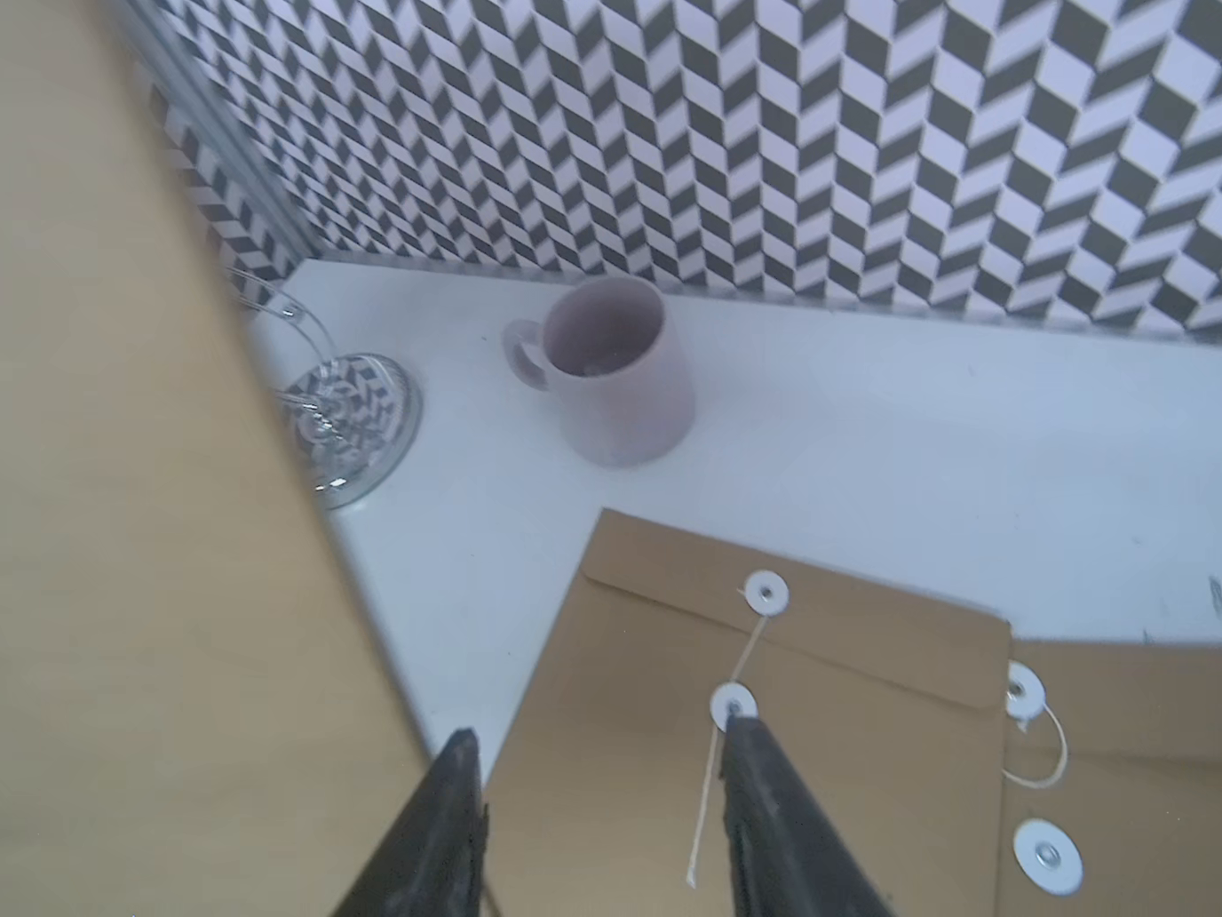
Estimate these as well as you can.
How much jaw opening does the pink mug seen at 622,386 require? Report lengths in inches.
About 3.4 in.
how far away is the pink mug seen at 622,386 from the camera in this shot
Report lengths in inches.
The pink mug seen at 622,386 sits about 14.7 in away.
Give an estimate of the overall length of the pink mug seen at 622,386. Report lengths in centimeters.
12.6 cm.
